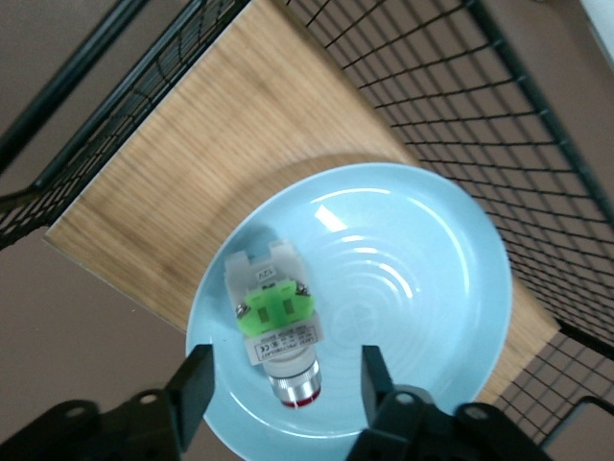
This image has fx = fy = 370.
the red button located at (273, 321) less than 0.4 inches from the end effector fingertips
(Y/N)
N
